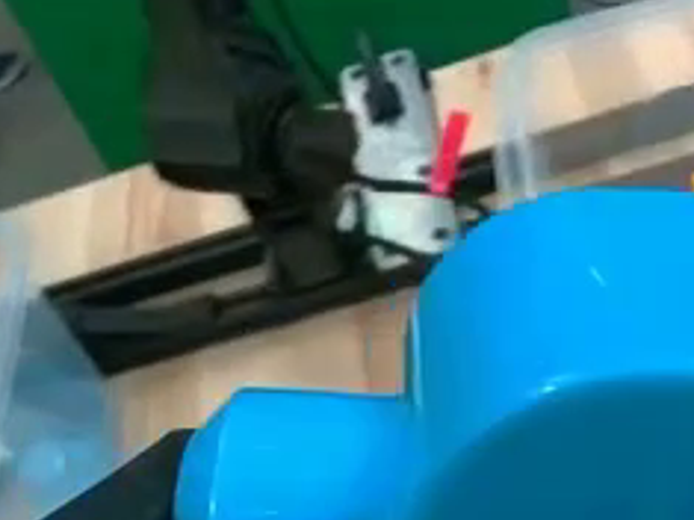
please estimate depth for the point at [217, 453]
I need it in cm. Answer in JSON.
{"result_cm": 8.5}
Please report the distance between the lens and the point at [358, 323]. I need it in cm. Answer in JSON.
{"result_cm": 55.9}
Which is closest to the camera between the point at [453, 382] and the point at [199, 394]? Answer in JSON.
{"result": "point at [453, 382]"}
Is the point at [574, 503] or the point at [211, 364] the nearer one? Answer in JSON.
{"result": "point at [574, 503]"}
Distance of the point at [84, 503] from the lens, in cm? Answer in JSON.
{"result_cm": 8.4}
